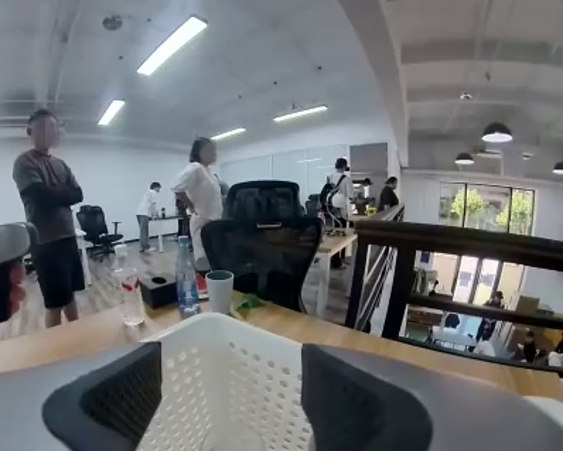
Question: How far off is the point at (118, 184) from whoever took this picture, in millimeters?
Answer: About 4623 millimeters from the camera.

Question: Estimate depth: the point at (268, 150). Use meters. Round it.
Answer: 6.05 meters from the camera.

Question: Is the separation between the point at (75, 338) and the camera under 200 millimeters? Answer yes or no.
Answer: no

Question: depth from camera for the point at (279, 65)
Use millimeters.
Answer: 3750 millimeters, roughly.

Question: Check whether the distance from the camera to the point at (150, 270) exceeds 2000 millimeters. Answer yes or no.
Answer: yes

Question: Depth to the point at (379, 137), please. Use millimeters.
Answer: Somewhere near 4627 millimeters.

